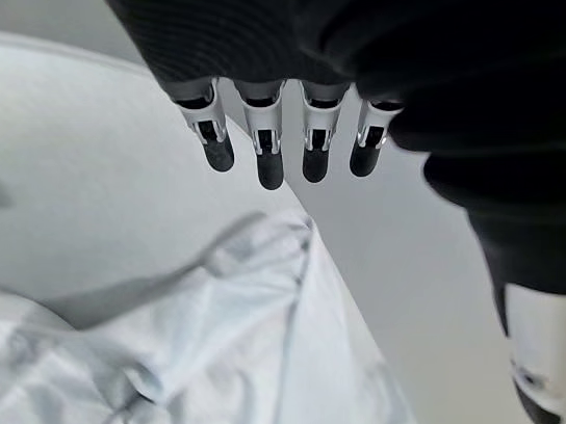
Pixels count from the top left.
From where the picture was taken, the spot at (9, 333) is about 277 millimeters away.
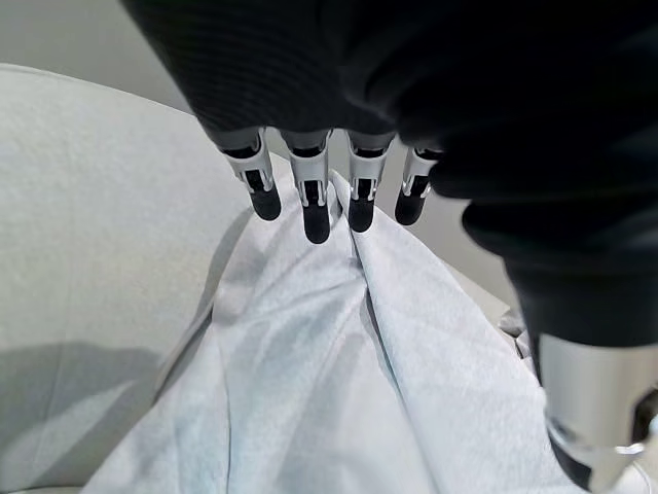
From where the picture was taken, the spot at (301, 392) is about 183 millimeters away.
